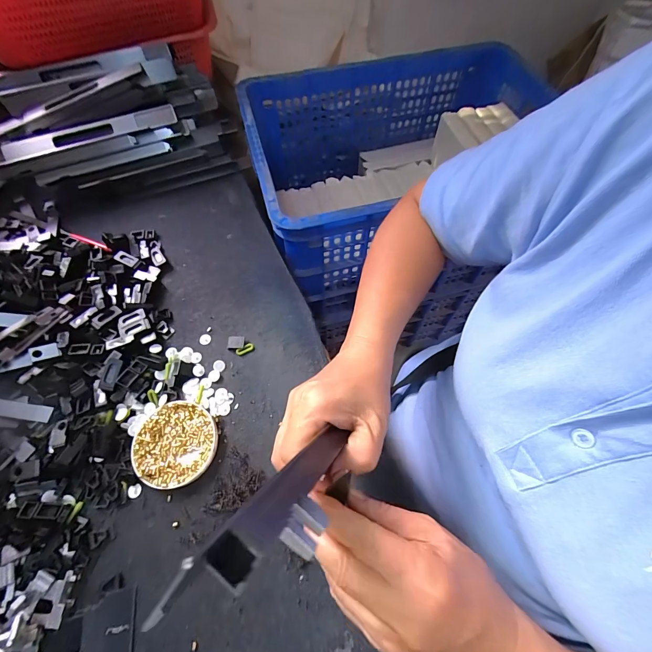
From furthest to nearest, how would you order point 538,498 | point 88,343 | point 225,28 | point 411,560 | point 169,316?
1. point 225,28
2. point 169,316
3. point 88,343
4. point 538,498
5. point 411,560

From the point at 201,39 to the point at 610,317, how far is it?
26.79 inches

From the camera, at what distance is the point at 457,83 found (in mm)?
640

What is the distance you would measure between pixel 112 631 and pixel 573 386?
0.372m

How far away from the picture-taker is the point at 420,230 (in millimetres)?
318

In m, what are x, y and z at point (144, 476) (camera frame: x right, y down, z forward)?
(-0.164, 0.136, 0.302)

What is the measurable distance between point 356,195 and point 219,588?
2.167ft

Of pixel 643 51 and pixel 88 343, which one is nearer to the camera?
pixel 643 51

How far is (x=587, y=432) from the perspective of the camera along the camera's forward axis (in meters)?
0.189

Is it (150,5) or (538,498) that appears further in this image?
(150,5)

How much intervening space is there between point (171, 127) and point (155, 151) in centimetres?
4.2

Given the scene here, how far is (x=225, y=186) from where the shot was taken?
0.480 m

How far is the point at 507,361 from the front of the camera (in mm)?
234

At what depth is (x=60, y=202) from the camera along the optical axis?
45.6 cm

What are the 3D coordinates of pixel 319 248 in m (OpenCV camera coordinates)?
(-0.009, -0.107, 0.461)

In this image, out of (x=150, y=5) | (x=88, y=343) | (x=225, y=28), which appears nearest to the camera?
(x=88, y=343)

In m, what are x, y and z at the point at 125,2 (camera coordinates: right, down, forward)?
(-0.276, -0.447, 0.460)

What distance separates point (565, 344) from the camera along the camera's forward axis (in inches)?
7.95

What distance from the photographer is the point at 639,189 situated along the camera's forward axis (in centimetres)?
17.4

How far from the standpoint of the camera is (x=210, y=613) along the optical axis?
0.865ft

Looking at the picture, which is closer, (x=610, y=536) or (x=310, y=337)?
(x=610, y=536)

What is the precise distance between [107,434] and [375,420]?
0.256 meters

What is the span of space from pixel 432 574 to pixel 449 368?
22.5cm
